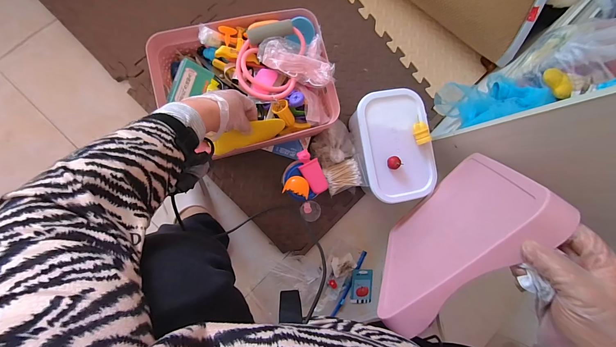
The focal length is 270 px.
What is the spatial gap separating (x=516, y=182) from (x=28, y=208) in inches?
20.57

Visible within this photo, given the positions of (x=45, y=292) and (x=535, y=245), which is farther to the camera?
(x=535, y=245)

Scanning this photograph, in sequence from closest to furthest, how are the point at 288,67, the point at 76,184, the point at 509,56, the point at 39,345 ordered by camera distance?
the point at 39,345 < the point at 76,184 < the point at 288,67 < the point at 509,56

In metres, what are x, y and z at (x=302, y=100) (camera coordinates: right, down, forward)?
(-0.012, -0.150, 0.556)

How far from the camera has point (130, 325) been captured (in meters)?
0.17

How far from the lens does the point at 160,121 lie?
0.33 metres

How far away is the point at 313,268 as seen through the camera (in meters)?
0.71

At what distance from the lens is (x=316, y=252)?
71.6cm

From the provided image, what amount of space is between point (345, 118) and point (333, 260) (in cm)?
38.4

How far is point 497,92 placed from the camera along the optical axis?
66.4 cm

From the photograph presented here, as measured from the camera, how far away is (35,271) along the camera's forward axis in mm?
166

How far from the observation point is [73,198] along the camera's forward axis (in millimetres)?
220

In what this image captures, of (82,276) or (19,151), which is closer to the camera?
(82,276)

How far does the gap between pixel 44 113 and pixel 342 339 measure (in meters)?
0.82

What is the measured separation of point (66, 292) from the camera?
16.0cm

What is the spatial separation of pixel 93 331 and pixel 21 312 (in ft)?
0.13

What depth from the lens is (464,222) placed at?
0.43 metres

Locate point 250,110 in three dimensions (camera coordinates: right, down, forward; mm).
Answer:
(-107, -117, 506)

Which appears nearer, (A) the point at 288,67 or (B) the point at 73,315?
(B) the point at 73,315

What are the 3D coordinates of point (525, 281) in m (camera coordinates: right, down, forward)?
(0.230, 0.114, 0.284)

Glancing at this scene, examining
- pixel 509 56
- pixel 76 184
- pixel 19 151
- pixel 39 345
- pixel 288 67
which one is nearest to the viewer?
pixel 39 345

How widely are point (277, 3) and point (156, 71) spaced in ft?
1.24

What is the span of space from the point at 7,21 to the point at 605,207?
134.8cm
